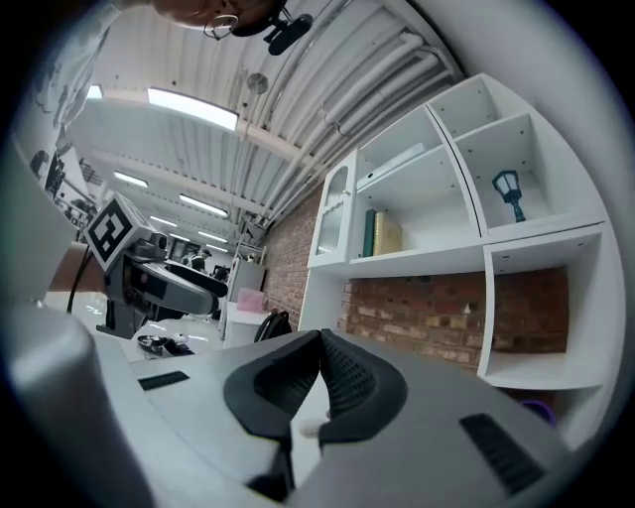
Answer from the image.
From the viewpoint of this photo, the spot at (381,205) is 0.68 m away.
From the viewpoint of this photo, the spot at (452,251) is 0.28 m away.
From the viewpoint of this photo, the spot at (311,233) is 1.70 m away.
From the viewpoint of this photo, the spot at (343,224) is 0.63 m away.
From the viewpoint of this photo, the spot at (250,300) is 1.94 m away.
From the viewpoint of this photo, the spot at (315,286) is 0.80 m away.
